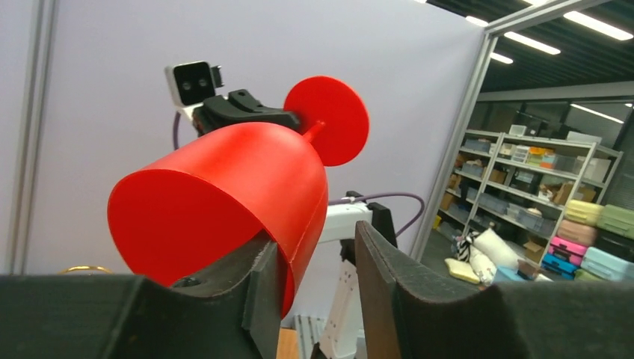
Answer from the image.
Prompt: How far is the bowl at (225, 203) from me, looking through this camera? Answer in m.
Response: 0.12 m

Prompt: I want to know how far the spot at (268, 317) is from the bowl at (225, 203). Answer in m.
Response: 0.05 m

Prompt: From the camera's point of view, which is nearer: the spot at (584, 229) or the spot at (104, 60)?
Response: The spot at (104, 60)

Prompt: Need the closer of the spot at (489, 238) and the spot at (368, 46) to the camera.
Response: The spot at (368, 46)

